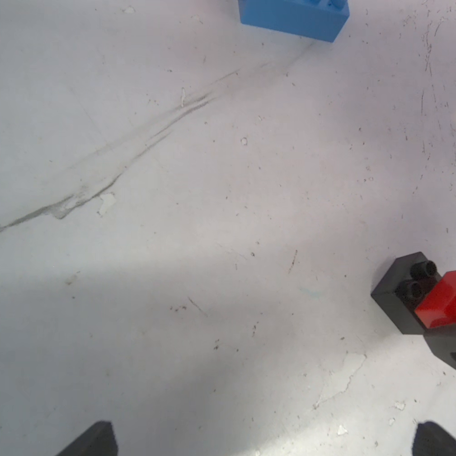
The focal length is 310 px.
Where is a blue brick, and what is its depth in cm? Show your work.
Pixel: (316, 19)
Opposite edges: (241, 21), (346, 21)
Apparent size = 346 - 241 = 105 px
Physical size ≈ 6.4 cm
Depth = focal length * physical size / apparent size = 310 * 6.4 / 105 = 18.9 cm
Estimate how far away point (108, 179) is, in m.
0.140
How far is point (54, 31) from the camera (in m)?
0.143
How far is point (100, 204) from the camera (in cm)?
13.8
